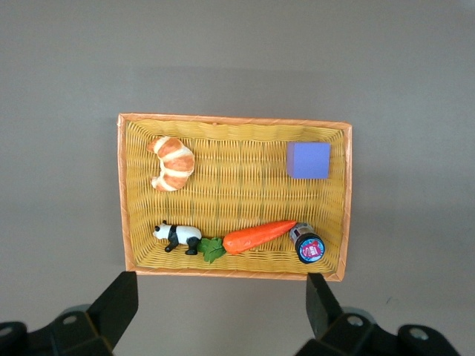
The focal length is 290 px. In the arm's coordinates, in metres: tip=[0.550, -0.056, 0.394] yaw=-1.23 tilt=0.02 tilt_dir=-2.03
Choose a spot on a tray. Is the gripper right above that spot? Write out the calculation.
Tray: at (240, 187)
Going straight down, the gripper lands at: (231, 192)
Error right in the picture ~ 0.016 m
Error up in the picture ~ 0.010 m
Picture right, in the arm's axes = (cos(yaw), sin(yaw)) = (cos(-1.23), sin(-1.23)) = (0.334, -0.942)
Picture up, in the arm's axes = (-sin(yaw), cos(yaw)) = (0.942, 0.334)
Move = error right * picture right + error up * picture up = 0.016 * (0.334, -0.942) + 0.010 * (0.942, 0.334) = (0.015, -0.012) m
Target = tip + move = (0.550, -0.056) + (0.015, -0.012) = (0.565, -0.068) m
Distance to move = sqrt(0.015**2 + (-0.012)**2) = 0.019 m
Lined up (within 0.02 m)? 0.019 < 0.02, so yes
